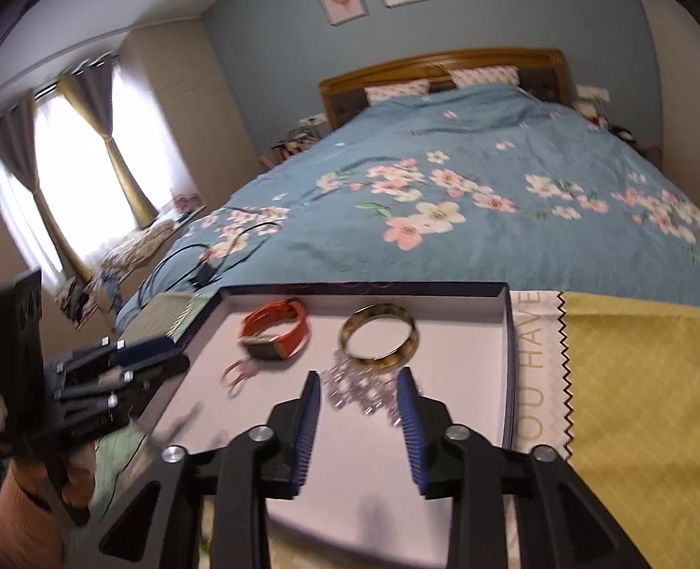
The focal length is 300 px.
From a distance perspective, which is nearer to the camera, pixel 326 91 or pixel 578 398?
pixel 578 398

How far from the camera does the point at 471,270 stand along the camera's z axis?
0.372 m

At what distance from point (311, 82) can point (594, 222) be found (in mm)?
2385

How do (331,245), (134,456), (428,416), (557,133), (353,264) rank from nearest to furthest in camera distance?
(428,416) → (134,456) → (353,264) → (331,245) → (557,133)

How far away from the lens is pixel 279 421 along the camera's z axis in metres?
0.083

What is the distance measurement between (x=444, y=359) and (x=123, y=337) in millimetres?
497

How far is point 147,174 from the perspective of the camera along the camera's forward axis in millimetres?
2013

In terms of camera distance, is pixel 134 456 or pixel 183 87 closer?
pixel 134 456

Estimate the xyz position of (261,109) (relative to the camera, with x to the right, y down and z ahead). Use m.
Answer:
(-0.839, -1.669, 2.347)

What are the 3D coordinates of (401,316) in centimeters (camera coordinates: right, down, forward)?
(4.2, 2.6, 23.7)

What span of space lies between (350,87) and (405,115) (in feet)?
2.329

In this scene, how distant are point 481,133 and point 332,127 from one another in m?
1.487

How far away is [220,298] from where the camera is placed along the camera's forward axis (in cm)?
32.1

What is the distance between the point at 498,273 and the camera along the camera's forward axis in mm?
352

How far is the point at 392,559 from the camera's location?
10.2cm

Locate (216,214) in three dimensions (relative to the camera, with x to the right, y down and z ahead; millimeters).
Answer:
(-526, -281, 1058)

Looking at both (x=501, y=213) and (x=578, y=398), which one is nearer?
(x=578, y=398)

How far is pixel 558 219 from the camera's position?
16.36 inches

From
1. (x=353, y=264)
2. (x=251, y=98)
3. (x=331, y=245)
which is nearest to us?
(x=353, y=264)

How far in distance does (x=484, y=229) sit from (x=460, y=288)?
265 millimetres

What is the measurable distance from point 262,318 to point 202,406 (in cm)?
10.5

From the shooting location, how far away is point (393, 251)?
0.436 metres

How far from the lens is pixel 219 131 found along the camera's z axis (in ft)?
7.445
